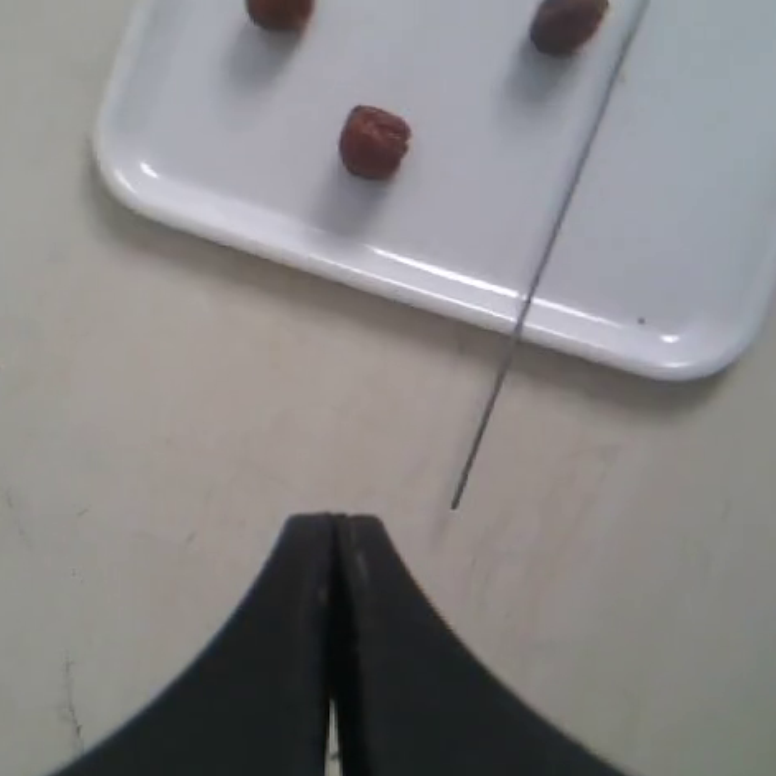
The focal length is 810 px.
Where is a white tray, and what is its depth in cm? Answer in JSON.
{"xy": [223, 114], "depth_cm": 31.8}
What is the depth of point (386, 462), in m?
0.319
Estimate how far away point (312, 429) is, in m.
0.321
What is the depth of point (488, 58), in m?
0.309
